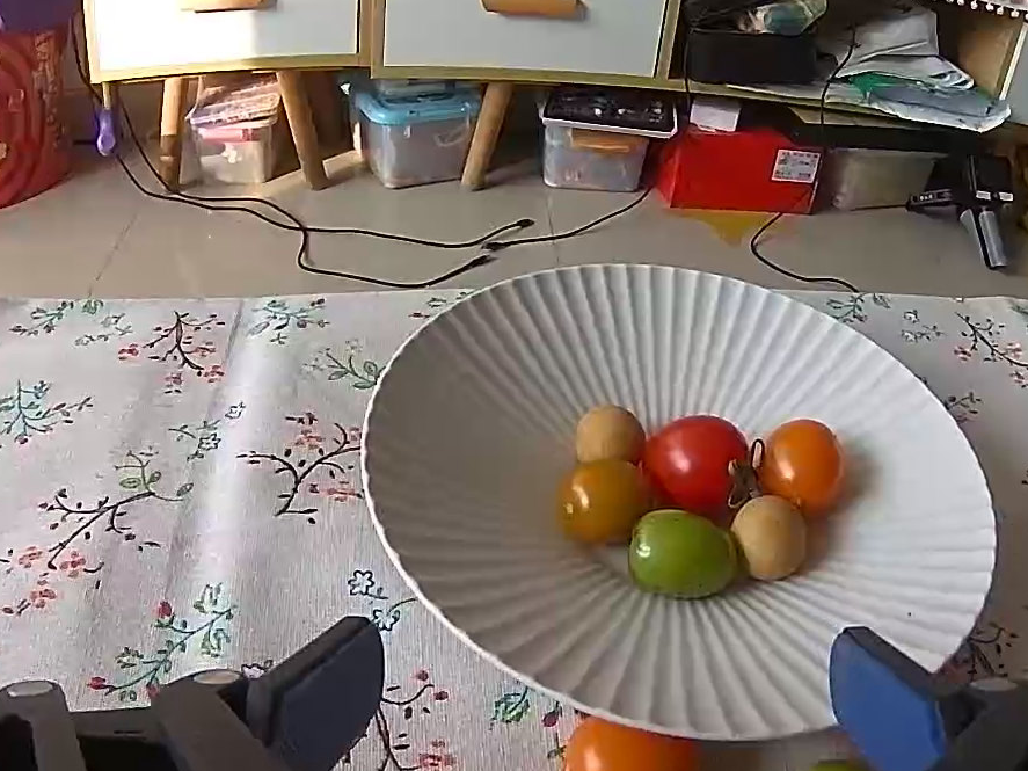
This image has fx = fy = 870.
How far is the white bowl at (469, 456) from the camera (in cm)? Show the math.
Physical size ≈ 20.4 cm
Opposite edges: (368, 401), (986, 601)
Apparent size = √((986 - 368)² + (601 - 401)²) = 650 px
Distance = focal length · physical size / apparent size = 870 · 20.4 / 650 = 27.3 cm
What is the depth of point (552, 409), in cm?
31.5
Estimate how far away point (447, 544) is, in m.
0.245
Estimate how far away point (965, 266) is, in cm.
122.4
